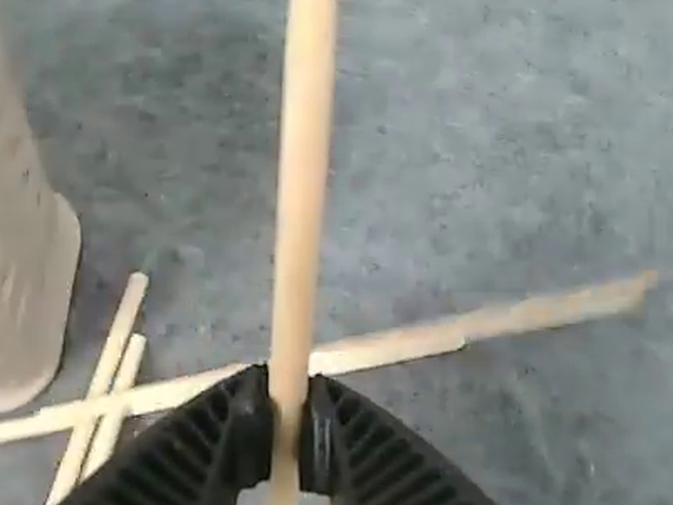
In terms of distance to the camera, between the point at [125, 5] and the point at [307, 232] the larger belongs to the point at [125, 5].
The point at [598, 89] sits 30.1 centimetres from the camera.
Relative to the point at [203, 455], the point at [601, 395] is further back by 14.4 centimetres.
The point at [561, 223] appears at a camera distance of 27.5 centimetres.
